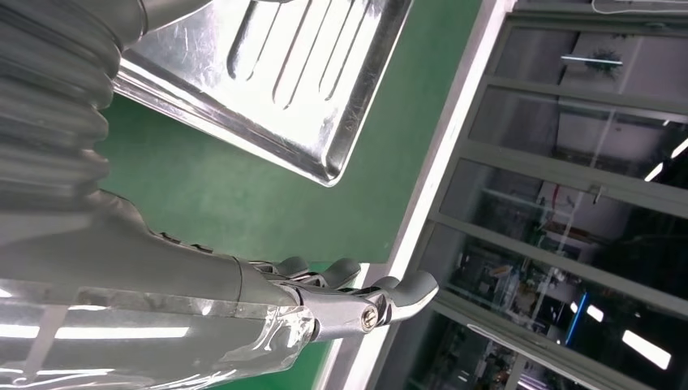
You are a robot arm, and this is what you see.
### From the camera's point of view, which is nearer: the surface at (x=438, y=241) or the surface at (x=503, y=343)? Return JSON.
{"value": "surface at (x=503, y=343)"}

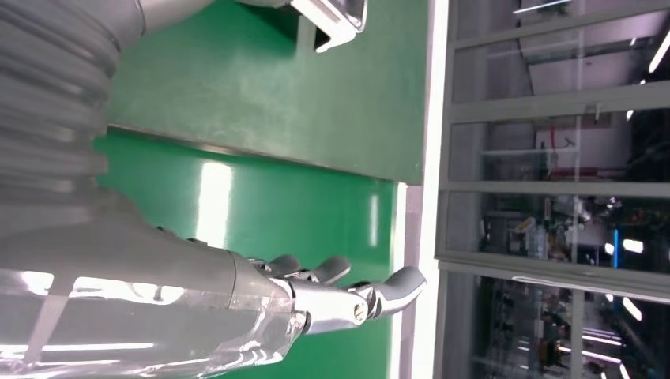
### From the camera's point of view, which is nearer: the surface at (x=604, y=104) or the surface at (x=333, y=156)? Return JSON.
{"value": "surface at (x=333, y=156)"}

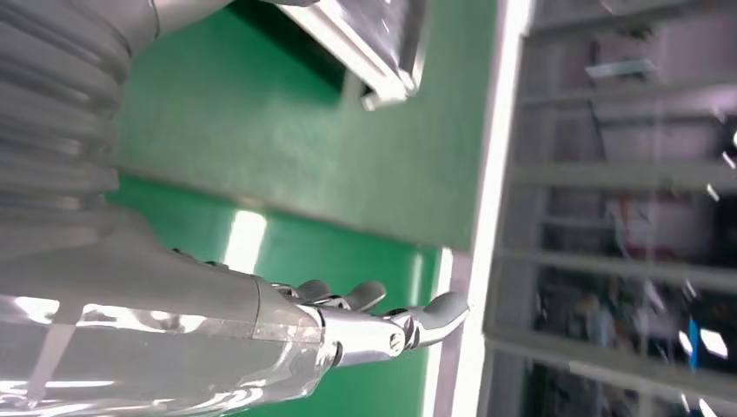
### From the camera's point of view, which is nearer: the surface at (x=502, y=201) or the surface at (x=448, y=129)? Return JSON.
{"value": "surface at (x=448, y=129)"}

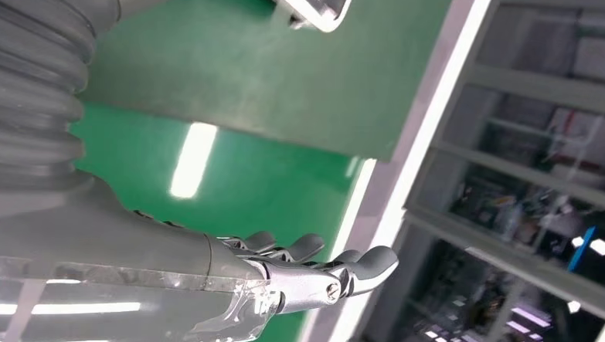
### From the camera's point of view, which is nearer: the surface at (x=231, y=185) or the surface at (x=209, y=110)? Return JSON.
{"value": "surface at (x=209, y=110)"}

